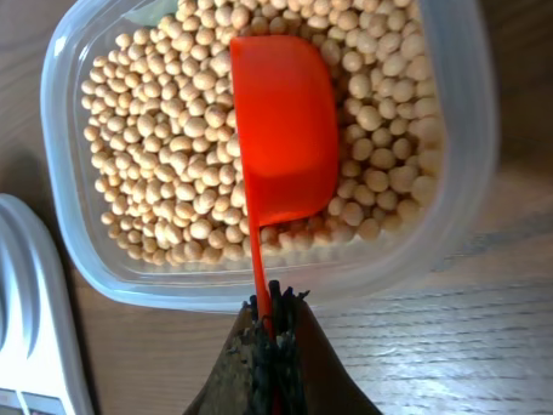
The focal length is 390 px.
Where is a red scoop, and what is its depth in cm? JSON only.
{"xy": [285, 131], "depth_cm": 11.0}
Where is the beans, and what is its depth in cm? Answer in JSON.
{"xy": [149, 160], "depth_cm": 15.5}
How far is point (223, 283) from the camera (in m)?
0.134
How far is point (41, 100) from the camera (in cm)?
16.5
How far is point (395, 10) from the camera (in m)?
0.107
